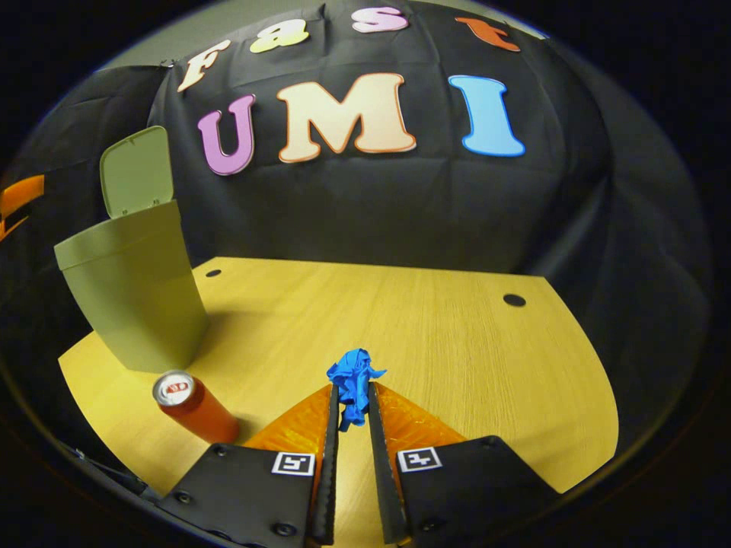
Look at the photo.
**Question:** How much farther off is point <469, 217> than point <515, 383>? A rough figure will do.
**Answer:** 29 cm

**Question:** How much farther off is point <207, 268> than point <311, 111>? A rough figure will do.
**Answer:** 20 cm

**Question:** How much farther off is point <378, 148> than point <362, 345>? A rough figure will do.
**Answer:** 16 cm

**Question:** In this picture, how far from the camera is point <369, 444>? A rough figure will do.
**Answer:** 22 cm

